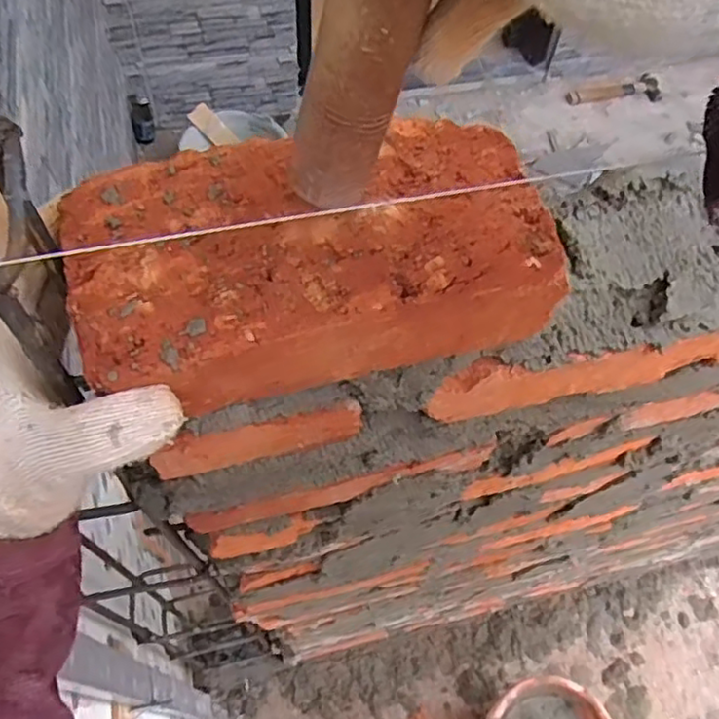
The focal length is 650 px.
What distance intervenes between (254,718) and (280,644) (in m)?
0.190

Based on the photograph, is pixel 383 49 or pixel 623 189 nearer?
pixel 383 49

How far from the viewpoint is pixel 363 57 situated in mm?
196

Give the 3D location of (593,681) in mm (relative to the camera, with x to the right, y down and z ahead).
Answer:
(444, 610, 1240)

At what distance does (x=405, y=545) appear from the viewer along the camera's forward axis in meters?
0.556

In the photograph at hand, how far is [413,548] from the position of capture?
0.570m

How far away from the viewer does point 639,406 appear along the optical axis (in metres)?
0.406

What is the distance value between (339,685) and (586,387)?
1.021 metres

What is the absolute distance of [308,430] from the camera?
326 millimetres

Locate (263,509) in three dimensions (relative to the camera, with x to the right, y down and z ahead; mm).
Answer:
(-57, 89, 388)

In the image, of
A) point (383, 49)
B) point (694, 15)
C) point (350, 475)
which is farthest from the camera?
point (350, 475)

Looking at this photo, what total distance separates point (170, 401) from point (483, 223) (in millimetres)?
145

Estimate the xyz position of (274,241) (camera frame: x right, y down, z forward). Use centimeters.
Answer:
(-3.4, -4.8, 26.4)

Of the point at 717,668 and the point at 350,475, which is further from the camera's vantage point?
the point at 717,668

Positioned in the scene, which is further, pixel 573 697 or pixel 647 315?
pixel 573 697

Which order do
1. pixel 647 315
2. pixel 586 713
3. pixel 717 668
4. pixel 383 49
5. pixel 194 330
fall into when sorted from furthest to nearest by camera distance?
pixel 717 668, pixel 586 713, pixel 647 315, pixel 194 330, pixel 383 49

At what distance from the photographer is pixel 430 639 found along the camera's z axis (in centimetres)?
124.8

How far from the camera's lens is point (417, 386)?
0.314 metres

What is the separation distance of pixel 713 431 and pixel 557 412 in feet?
0.593

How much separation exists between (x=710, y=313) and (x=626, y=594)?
3.799 ft

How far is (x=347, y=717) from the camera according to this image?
1.174m

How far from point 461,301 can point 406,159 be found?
0.074 m

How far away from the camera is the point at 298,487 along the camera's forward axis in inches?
14.73
